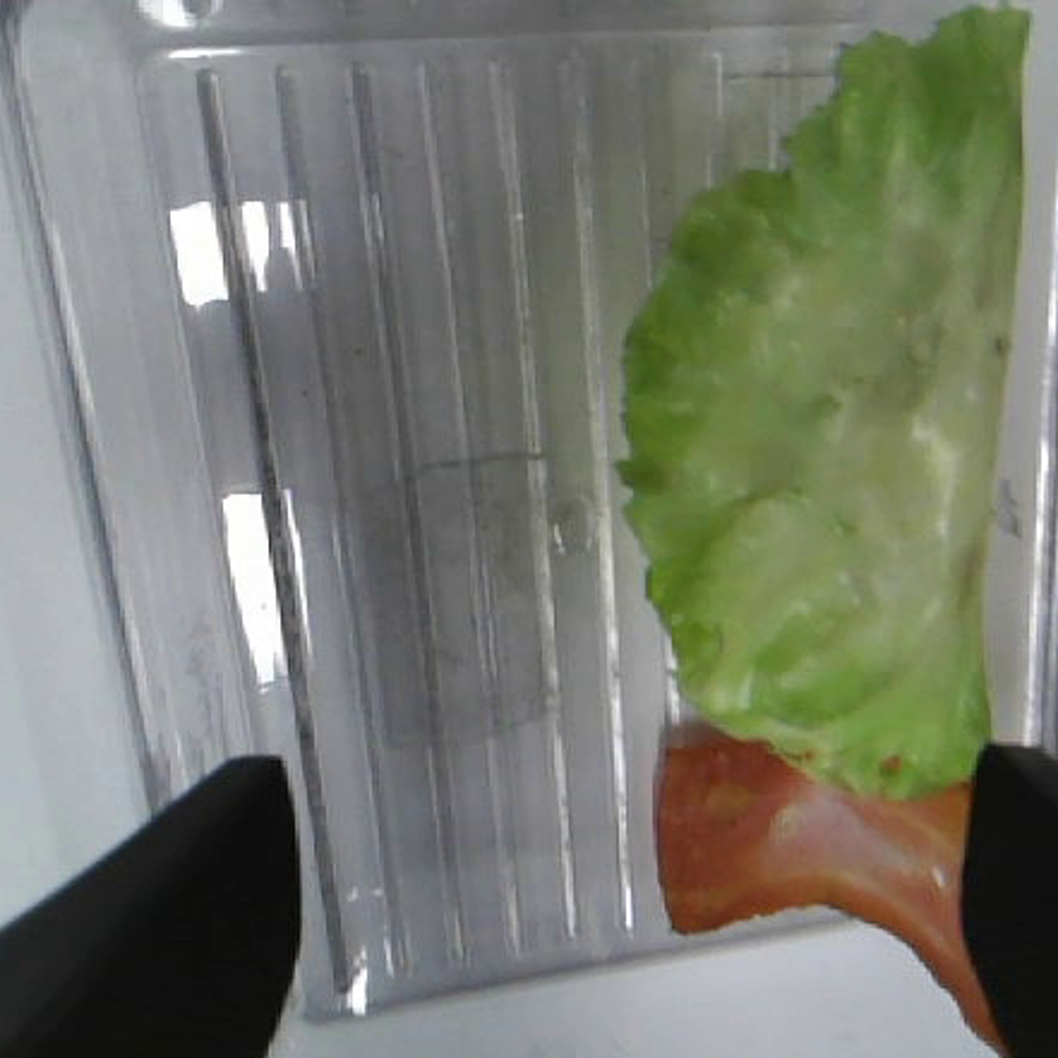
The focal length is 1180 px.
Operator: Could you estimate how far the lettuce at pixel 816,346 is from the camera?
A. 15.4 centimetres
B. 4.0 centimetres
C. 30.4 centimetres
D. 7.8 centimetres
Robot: A
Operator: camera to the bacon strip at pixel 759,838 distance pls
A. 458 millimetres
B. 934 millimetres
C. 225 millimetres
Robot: C
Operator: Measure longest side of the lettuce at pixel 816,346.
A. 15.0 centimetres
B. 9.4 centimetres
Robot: B
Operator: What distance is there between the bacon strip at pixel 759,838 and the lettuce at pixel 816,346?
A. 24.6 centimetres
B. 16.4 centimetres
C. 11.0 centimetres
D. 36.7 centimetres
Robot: C
